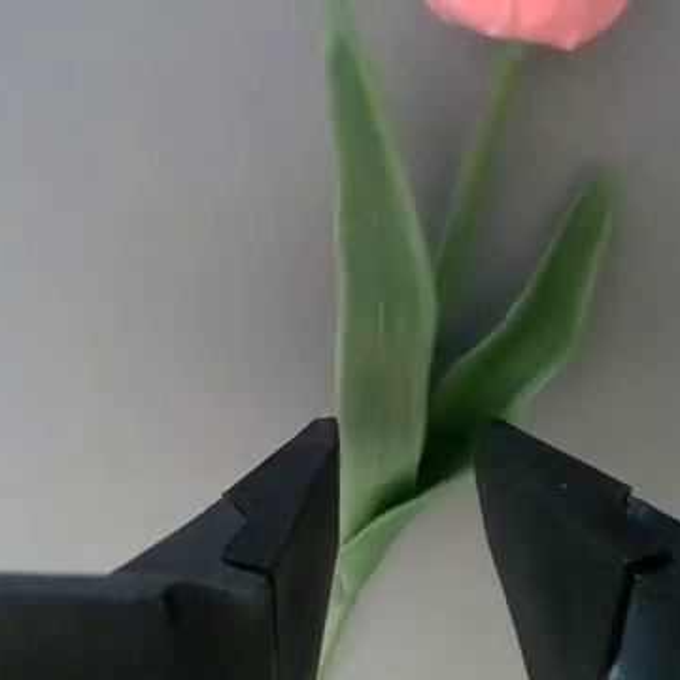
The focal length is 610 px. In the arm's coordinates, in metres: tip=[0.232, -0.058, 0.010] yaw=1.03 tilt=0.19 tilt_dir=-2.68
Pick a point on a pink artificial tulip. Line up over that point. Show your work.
Pink artificial tulip: pixel (401, 369)
Where the gripper would land: (419, 439)
Error right in the image ≈ -0.004 m
Error up in the image ≈ 0.014 m
Image right, in the arm's axes = (cos(yaw), sin(yaw)) = (cos(1.03), sin(1.03)) = (0.515, 0.857)
Image up, in the arm's axes = (-sin(yaw), cos(yaw)) = (-0.857, 0.515)
Move = error right × image right + error up × image up = -0.004 × (0.515, 0.857) + 0.014 × (-0.857, 0.515) = (-0.014, 0.004) m
Goal = tip + move = (0.232, -0.058) + (-0.014, 0.004) = (0.218, -0.054) m
Length of the move = √((-0.014)² + 0.004²) = 0.015 m
Lined up before moving (within 0.02 m)? 0.015 < 0.02, so yes
